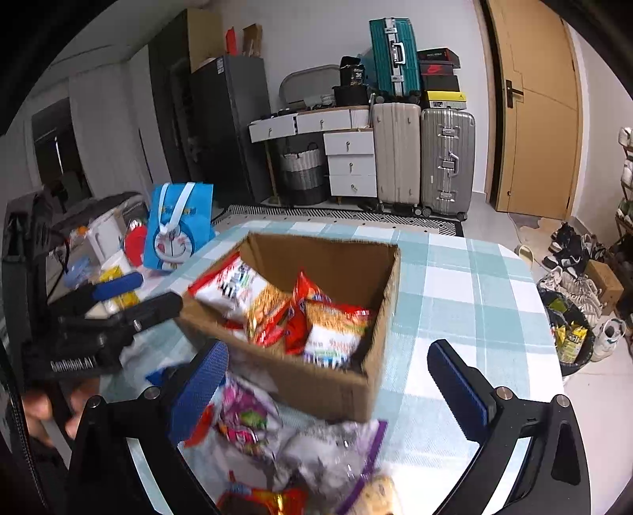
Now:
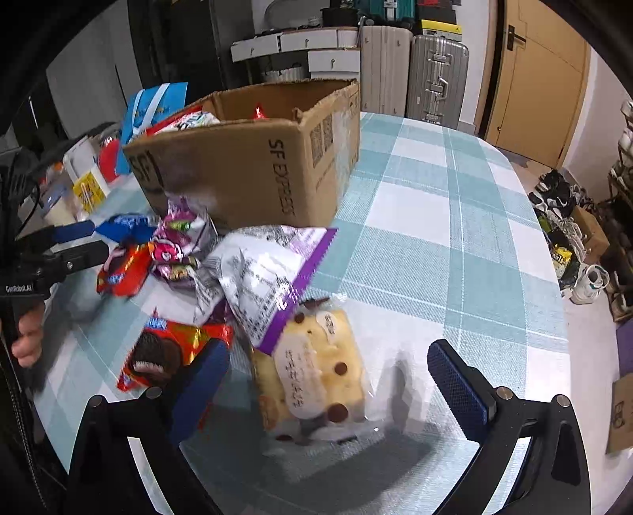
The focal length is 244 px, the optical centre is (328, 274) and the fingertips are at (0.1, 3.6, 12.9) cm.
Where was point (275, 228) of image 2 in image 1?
[340, 430]
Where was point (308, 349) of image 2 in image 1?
[367, 507]
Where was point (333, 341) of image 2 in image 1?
[384, 500]
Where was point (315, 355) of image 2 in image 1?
[372, 509]
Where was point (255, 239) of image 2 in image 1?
[327, 445]
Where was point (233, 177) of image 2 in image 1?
[300, 389]
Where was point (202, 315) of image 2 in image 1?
[281, 484]
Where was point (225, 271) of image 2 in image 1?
[305, 467]
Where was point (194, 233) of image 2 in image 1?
[269, 430]
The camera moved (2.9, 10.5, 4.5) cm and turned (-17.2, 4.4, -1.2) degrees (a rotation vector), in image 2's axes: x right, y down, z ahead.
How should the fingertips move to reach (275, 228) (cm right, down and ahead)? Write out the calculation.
In image 1: (340, 430)
Lens distortion: too large to triangulate
Depth by eye ~ 16.0 cm
Right of the camera ~ -3.6 cm
Down from the camera ~ -3.1 cm
Offset = (right, down, depth) - fingertips = (-3.6, -3.1, 16.0) - (0.1, 3.6, 12.9) = (-3.7, -6.7, 3.1) cm
Would the fingertips close on that exact spot? no
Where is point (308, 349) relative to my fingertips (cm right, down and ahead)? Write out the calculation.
In image 1: (367, 507)
Lens distortion: too large to triangulate
Depth by eye ~ 14.4 cm
Right of the camera ~ -1.2 cm
Down from the camera ~ 4.6 cm
Offset = (right, down, depth) - fingertips = (-1.2, 4.6, 14.4) - (0.1, 3.6, 12.9) = (-1.3, 1.0, 1.5) cm
Would the fingertips close on that exact spot? maybe
